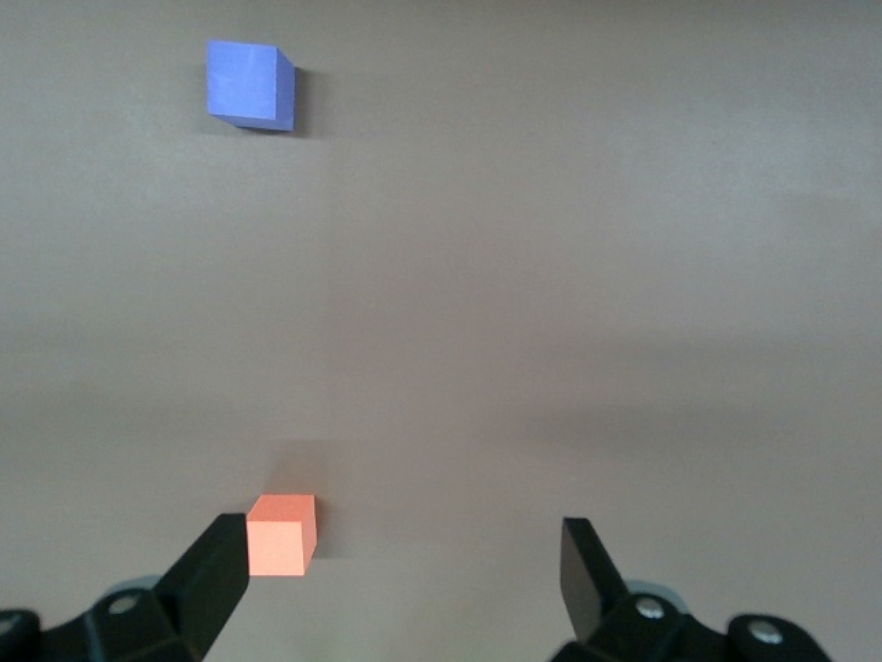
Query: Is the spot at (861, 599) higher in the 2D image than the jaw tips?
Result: No.
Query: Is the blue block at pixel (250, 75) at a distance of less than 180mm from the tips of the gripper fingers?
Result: No
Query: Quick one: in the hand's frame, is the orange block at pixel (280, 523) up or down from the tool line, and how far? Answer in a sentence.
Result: For the arm to point straight at the orange block at pixel (280, 523), its up/down shift in the gripper frame is 17.8cm down.
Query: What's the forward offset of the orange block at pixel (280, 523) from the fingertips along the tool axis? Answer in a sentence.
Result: Moving straight along its axis, the tool tip reaches the level of the orange block at pixel (280, 523) after 36.4cm.
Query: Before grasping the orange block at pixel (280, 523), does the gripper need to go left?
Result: Yes
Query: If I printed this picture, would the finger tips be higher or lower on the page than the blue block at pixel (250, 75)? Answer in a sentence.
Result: In the picture, the finger tips appear lower than the blue block at pixel (250, 75).
